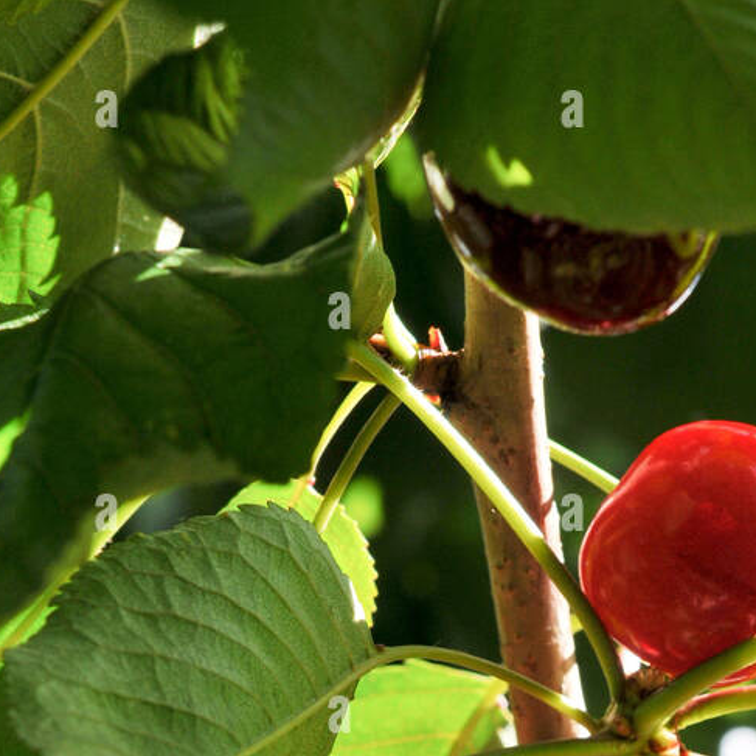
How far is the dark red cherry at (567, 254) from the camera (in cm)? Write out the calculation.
Endpoints: (423, 168), (715, 249)
Actual size ≈ 2.5 cm
Apparent size = √((715 - 423)² + (249 - 168)²) = 303 px
Focal length ≈ 4460 px
Distance = focal length × actual size / apparent size = 4460 × 2.5 / 303 = 36.8 cm
